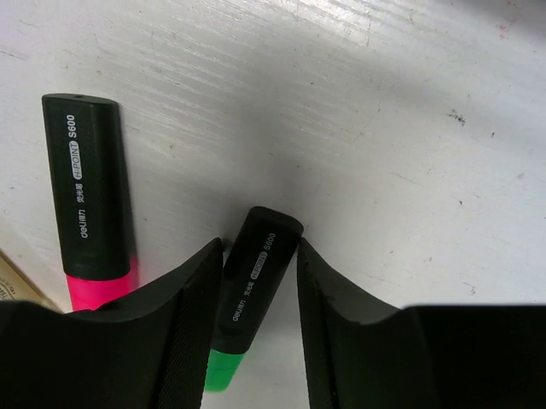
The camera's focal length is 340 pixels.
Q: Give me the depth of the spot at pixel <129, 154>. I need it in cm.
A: 13.0cm
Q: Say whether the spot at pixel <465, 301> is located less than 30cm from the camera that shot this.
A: yes
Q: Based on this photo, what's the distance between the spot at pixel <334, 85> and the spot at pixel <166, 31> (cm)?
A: 6.0cm
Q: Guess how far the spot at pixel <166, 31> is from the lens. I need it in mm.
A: 110mm
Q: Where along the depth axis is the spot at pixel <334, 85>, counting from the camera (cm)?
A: 11.8cm
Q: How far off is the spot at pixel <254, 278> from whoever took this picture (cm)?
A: 14.2cm
